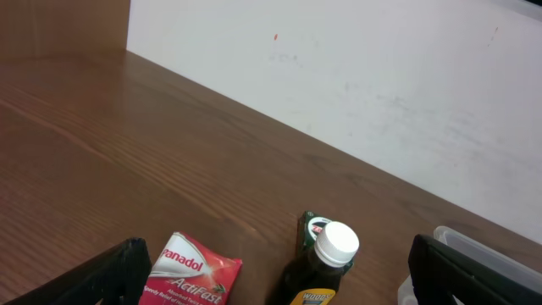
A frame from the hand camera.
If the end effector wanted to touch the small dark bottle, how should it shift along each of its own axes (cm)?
2.8 cm to the right; 11.7 cm down; 7.8 cm forward

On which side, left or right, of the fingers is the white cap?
right

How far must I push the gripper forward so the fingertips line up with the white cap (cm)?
~8.3 cm

